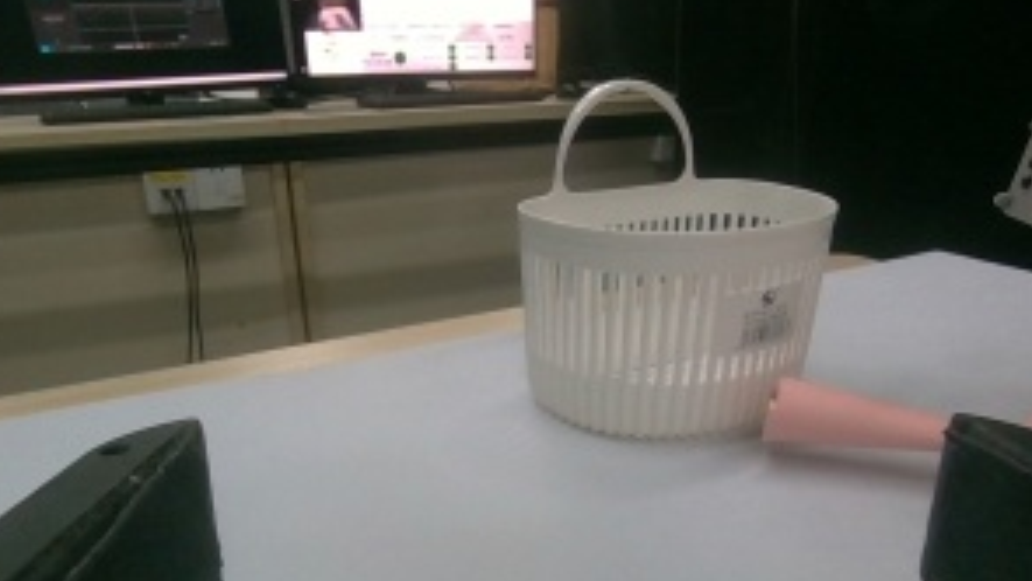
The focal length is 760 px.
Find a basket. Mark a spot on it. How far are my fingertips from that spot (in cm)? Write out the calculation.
Where the fingertips would meet: pixel (559, 449), depth ≈ 11.4 cm
Basket: pixel (669, 267), depth ≈ 31.8 cm
Ahead = object depth - fingertip depth = 31.8 - 11.4 = 20.4 cm
Right of the fingertips ≈ 6.4 cm
Down from the fingertips ≈ -6.3 cm
Total distance = sqrt(ahead^2 + right^2 + down^2) = sqrt(20.4^2 + 6.4^2 + (-6.3)^2) = 22.3 cm
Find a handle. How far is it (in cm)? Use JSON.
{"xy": [624, 85], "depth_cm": 38.6}
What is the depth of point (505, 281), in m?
1.757
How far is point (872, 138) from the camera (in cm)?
133.0
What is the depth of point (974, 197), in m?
1.144
